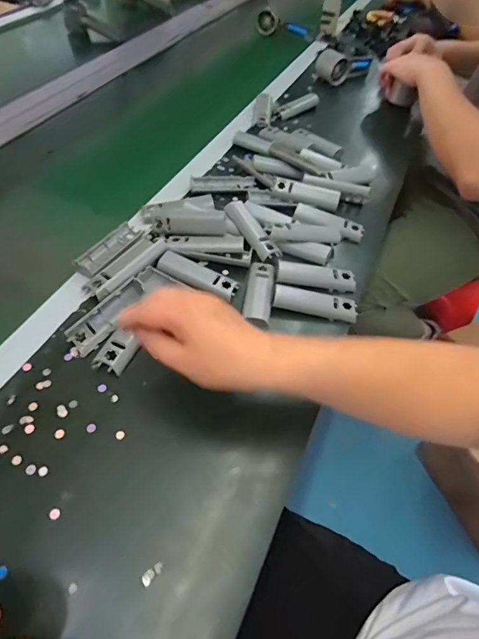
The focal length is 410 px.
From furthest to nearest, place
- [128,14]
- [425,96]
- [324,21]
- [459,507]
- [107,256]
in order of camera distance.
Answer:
[128,14] > [324,21] > [459,507] > [425,96] > [107,256]

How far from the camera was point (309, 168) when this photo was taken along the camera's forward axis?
68.2 centimetres

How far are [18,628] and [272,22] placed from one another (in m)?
1.41

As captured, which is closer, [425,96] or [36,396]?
[36,396]

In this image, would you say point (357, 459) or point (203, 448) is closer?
point (203, 448)

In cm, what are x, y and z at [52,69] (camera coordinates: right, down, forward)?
(-59.0, -78.9, 129.2)

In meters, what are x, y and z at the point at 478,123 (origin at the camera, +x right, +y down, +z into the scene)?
(0.398, -0.326, 0.682)

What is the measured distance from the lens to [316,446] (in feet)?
3.54

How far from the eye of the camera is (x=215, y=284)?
514mm

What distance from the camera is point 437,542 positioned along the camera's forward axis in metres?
1.06

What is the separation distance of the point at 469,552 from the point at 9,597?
1135 millimetres

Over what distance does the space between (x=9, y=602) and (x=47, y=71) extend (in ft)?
4.80

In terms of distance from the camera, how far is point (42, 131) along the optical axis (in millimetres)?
720

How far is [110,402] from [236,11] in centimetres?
126.4

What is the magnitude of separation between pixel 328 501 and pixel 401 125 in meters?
0.95

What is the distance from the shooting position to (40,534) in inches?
13.47

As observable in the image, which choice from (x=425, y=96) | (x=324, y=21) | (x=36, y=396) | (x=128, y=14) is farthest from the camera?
(x=128, y=14)

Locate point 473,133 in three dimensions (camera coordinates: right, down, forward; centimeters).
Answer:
(38.8, -30.9, 67.8)

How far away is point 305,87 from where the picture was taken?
974mm

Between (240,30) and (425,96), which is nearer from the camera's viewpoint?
(425,96)

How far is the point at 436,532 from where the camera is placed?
1.07 metres

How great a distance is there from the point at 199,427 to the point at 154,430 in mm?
48

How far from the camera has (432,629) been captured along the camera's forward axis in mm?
390
